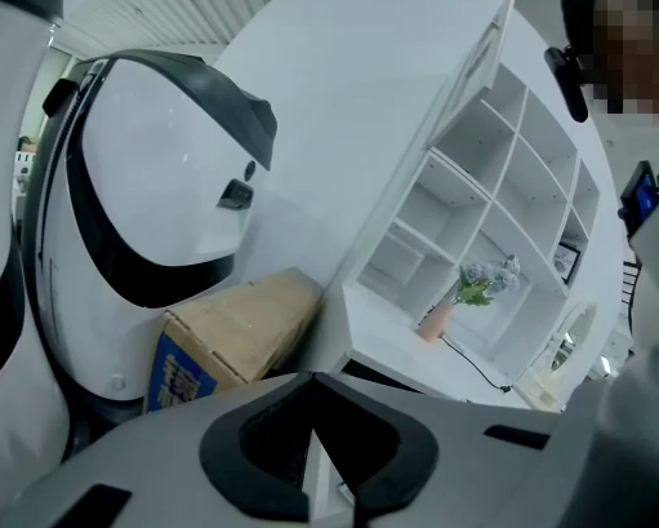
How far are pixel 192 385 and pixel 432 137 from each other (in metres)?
0.789

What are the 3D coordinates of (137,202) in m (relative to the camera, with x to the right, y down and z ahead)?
(-0.310, -0.109, 0.227)

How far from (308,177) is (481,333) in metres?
1.156

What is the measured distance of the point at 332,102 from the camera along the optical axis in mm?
744

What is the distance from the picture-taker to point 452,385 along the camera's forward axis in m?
0.318

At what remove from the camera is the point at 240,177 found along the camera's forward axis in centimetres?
41.0

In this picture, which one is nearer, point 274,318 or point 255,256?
point 274,318

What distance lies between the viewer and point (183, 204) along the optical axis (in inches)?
11.42

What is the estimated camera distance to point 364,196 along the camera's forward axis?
80.3 centimetres

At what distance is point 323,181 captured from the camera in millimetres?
799

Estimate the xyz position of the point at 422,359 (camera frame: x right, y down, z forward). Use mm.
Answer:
(199, 197, 366)

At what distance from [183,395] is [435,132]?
2.706 feet

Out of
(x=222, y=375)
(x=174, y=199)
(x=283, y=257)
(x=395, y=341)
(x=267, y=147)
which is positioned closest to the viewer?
(x=222, y=375)

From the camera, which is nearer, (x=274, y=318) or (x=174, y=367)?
(x=174, y=367)

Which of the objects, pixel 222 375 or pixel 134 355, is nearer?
pixel 222 375

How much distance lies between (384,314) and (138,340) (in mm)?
612

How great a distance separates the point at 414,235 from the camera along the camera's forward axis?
1.907 ft

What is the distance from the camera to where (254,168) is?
0.456m

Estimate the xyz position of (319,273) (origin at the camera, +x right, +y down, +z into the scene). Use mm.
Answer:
(-45, 40, 853)

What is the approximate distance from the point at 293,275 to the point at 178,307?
0.466 metres

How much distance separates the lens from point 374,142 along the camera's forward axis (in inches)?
30.26

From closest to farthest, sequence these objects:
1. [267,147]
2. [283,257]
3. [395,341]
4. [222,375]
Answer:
[222,375]
[395,341]
[267,147]
[283,257]

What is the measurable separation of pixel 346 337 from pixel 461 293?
37.3cm
